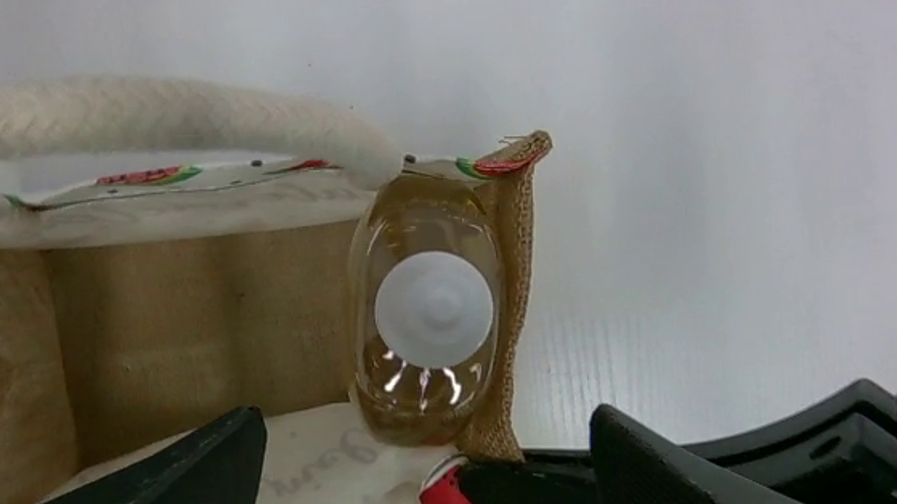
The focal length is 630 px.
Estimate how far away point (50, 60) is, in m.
0.314
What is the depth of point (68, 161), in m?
0.315
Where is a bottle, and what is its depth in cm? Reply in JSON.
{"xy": [426, 264], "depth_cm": 15.1}
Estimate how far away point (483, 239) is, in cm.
18.0
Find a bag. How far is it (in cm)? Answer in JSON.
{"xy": [79, 325], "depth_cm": 31.3}
